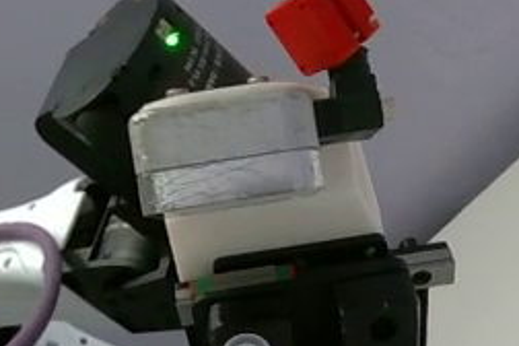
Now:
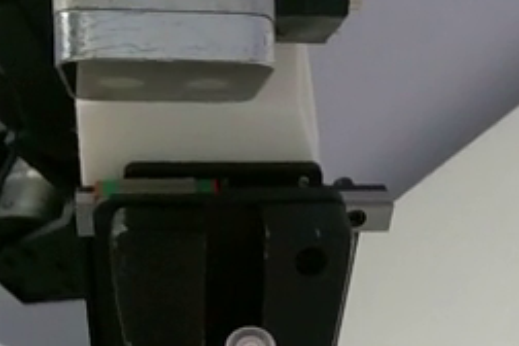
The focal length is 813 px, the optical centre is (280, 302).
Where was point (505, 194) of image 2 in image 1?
out of view
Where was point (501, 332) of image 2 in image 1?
out of view
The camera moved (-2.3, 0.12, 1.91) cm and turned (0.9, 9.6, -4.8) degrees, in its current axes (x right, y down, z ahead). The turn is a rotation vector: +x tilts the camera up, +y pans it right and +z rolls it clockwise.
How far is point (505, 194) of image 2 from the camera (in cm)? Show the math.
Same point in image 1: out of view, so can't triangulate
Depth by eye: about 68.4 cm
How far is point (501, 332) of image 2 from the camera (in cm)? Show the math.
Same point in image 1: out of view, so can't triangulate
Depth by eye: about 61.1 cm
